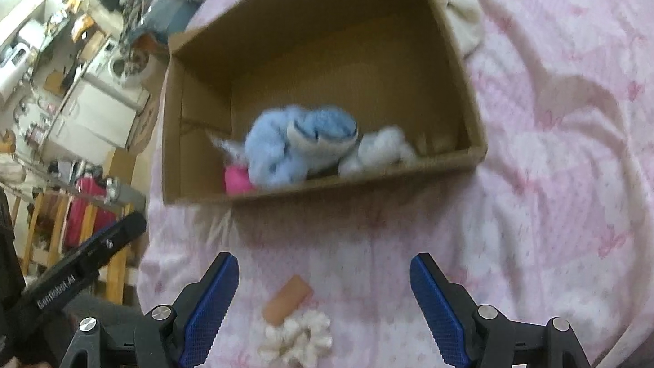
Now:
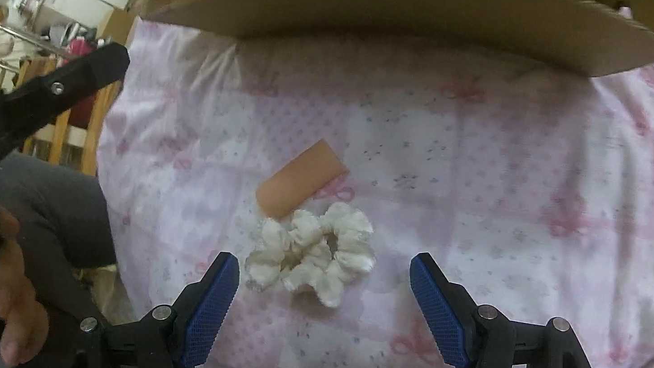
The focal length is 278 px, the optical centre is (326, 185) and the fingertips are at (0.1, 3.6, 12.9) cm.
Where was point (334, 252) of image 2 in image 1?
[309, 338]
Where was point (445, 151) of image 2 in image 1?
[365, 266]
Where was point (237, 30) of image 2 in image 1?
[229, 203]
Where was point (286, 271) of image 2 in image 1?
[284, 355]
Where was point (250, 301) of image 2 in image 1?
out of view
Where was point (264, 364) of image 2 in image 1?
out of view
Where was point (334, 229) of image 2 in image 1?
[308, 326]
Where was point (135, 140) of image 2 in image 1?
[169, 282]
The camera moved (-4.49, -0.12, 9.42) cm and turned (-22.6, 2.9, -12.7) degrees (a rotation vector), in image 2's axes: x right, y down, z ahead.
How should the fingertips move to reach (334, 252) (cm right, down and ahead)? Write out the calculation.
Match in image 1: (309, 338)
Lens distortion: too large to triangulate
Estimated depth ≈ 13.0 cm
Right of the camera = (x - centre x) * depth / focal length = (334 - 326) * 13.0 / 278 = 0.4 cm
Down from the camera = (y - centre y) * depth / focal length = (252 - 185) * 13.0 / 278 = 3.1 cm
From the fingertips = (right, down, depth) - fingertips = (0.4, 3.1, 13.0) - (0.1, 3.6, 12.9) = (0.3, -0.5, 0.1) cm
Is that point where the fingertips would close? yes
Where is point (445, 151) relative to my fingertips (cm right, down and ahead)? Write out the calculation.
Match in image 1: (365, 266)
Lens distortion: too large to triangulate
Estimated depth ≈ 13.1 cm
Right of the camera ≈ 6.0 cm
Down from the camera ≈ -1.7 cm
From the fingertips = (right, down, depth) - fingertips = (6.0, -1.7, 13.1) - (0.1, 3.6, 12.9) = (5.9, -5.3, 0.2) cm
Is that point where the fingertips would close? no
